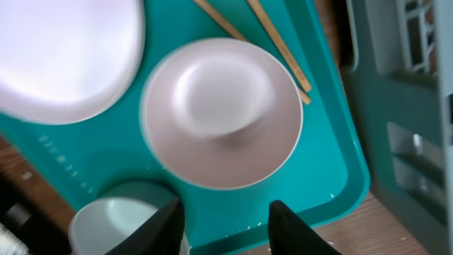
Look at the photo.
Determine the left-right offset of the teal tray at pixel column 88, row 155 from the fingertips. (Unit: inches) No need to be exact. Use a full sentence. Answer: The side offset from the fingertips to the teal tray works out to 6 inches to the left.
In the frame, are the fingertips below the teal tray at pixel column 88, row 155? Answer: Yes.
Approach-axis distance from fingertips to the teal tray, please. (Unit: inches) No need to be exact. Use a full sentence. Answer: The axial distance from the jaws to the teal tray is 5 inches.
